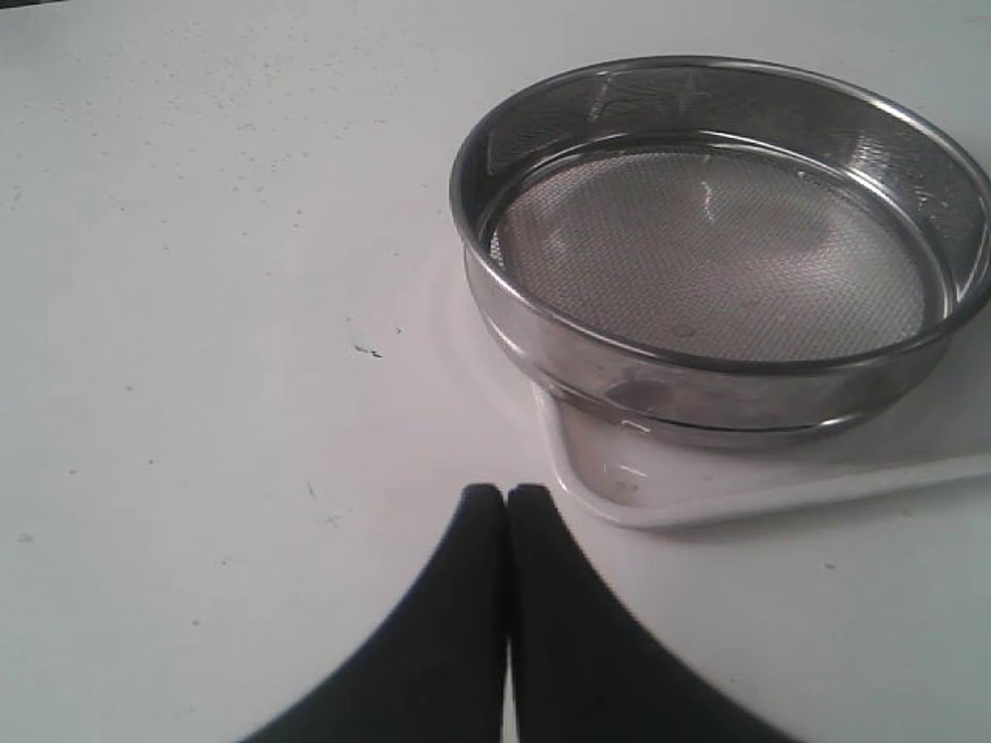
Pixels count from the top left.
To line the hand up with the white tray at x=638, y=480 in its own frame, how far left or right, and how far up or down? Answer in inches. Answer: 2.0 inches to the right, 2.8 inches down
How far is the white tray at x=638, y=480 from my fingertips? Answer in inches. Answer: 6.3 inches
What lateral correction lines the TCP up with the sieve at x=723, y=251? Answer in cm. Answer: 10.2 centimetres to the right
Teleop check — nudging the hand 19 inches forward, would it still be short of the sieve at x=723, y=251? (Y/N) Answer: N
